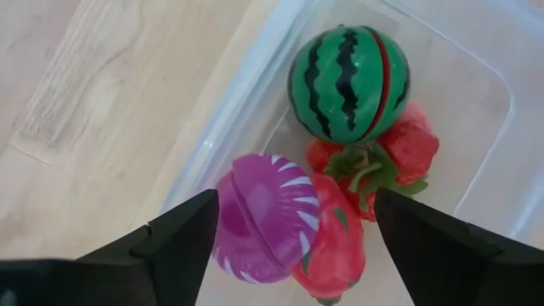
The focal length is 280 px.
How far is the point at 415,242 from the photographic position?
8.2 centimetres

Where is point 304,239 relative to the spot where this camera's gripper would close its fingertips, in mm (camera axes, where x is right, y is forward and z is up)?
(2, 3, -15)

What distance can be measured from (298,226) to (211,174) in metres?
0.087

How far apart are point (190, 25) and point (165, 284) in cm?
16.1

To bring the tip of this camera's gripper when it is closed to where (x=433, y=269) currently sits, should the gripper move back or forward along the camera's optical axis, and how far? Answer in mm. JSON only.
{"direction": "back", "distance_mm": 35}

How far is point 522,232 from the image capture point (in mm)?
192

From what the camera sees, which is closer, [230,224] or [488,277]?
[488,277]

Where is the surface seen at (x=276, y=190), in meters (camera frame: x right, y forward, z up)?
(0.001, 0.114, -0.015)

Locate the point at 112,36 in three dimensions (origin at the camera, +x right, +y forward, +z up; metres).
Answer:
(-0.103, 0.174, 0.076)

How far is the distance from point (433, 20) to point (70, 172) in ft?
0.851

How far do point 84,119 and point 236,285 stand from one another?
14.7 centimetres

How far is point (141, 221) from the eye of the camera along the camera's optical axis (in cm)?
18.0

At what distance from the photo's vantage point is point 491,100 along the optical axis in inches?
7.36

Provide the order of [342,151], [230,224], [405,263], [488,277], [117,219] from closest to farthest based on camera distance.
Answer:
[488,277]
[405,263]
[230,224]
[342,151]
[117,219]

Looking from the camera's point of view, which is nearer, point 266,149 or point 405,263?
point 405,263

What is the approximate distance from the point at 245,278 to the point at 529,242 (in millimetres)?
208

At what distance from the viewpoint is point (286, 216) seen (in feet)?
0.368

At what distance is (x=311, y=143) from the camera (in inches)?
7.10

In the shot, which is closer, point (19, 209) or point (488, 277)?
point (488, 277)

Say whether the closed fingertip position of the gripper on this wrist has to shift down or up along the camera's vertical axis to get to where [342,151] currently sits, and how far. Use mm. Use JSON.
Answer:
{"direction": "up", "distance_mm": 21}

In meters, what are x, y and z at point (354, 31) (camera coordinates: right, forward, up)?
(0.037, 0.126, 0.057)

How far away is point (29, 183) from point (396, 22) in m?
0.262

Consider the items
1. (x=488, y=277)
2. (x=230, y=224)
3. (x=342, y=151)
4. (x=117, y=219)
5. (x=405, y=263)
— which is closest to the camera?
(x=488, y=277)

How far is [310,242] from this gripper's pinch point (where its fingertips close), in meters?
0.020

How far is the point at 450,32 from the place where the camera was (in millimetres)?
184

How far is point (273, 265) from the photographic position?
0.110 metres

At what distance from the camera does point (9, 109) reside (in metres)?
0.173
